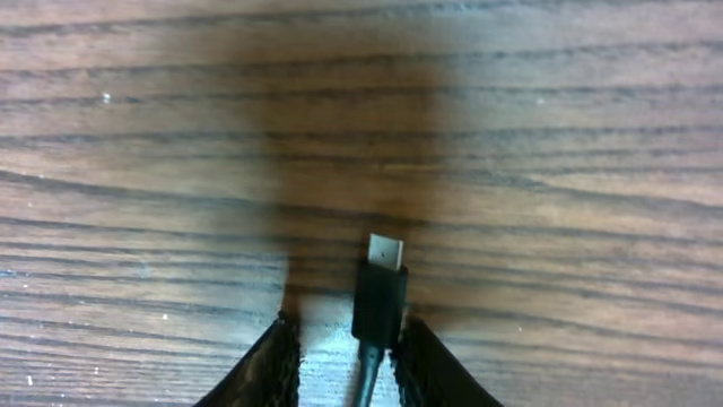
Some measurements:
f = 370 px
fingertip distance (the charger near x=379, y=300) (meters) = 0.014
